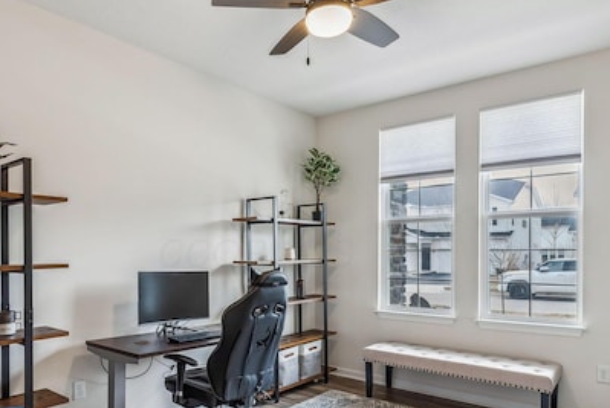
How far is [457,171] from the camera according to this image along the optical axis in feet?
14.0

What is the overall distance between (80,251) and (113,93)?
1104 millimetres

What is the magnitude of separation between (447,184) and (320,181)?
47.6 inches

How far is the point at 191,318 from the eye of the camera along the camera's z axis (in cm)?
329

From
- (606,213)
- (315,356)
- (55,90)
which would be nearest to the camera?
(55,90)

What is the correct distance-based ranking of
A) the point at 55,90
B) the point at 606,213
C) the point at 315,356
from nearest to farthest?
1. the point at 55,90
2. the point at 606,213
3. the point at 315,356

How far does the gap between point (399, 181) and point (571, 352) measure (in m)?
1.97

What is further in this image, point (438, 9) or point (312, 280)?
point (312, 280)

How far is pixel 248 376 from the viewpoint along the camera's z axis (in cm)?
265

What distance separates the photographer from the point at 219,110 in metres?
4.01

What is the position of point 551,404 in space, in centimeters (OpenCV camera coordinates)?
(180, 149, 355)

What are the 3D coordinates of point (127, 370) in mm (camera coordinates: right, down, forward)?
(-1258, 1180, 3125)

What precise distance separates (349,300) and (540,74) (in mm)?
2494

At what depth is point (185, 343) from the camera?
279cm

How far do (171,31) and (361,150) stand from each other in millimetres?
2275

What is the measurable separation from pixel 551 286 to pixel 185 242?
9.36ft

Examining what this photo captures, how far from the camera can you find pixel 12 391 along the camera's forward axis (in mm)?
2424

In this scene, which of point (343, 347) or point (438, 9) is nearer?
point (438, 9)

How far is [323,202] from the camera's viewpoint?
16.4ft

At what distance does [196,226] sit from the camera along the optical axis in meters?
3.71

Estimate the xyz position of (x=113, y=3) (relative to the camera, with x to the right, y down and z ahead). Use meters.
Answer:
(-1.13, -1.17, 2.80)

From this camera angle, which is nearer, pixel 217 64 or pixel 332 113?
pixel 217 64

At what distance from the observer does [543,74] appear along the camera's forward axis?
3.95m
